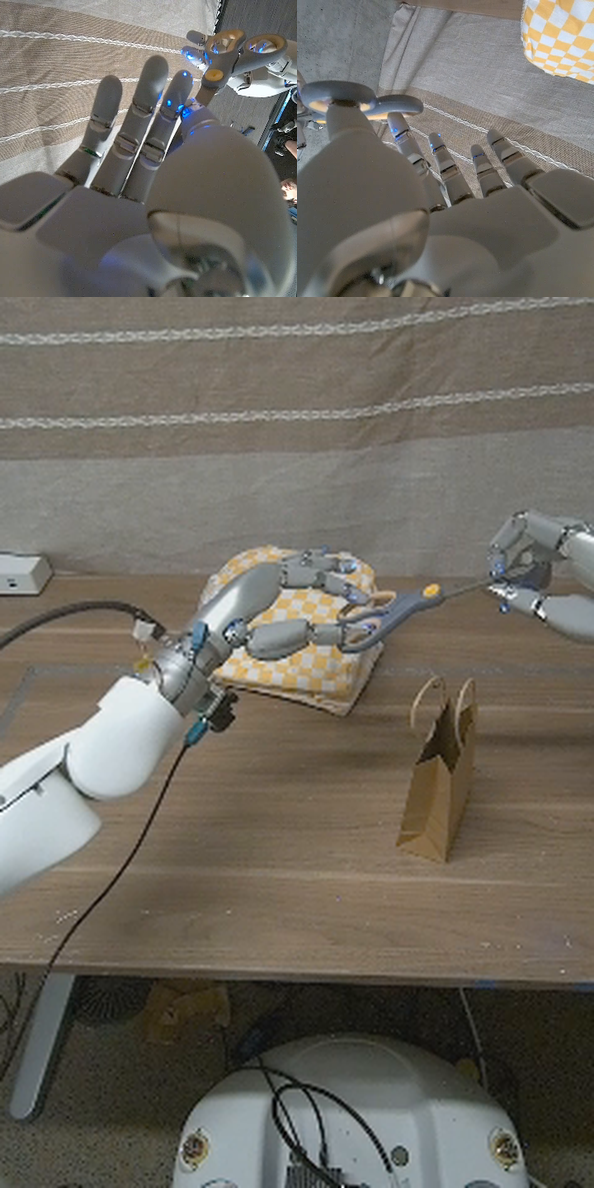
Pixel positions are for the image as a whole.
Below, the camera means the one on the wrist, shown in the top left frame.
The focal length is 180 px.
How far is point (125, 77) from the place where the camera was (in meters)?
0.68

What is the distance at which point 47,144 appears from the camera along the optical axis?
567 millimetres

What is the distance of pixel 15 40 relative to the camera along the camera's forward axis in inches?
17.13

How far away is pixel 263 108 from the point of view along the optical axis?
177.1 centimetres

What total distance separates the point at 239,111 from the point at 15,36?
1945 millimetres

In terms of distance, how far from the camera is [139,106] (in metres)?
0.11

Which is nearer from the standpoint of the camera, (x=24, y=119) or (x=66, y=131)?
(x=24, y=119)

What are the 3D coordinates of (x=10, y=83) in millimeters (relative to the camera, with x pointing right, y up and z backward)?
(-325, 140, -456)

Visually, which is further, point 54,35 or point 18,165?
point 18,165

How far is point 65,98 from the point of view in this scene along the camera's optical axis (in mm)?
554

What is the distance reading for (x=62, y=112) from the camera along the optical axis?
1.837 feet

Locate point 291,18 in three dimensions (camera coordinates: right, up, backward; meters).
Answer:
(1.087, 0.913, -1.373)

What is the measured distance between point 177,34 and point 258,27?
1.17 metres

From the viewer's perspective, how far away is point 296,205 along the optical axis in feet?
5.86

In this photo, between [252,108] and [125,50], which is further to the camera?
[252,108]

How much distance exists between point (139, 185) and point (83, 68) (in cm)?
54.4

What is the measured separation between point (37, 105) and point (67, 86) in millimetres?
96
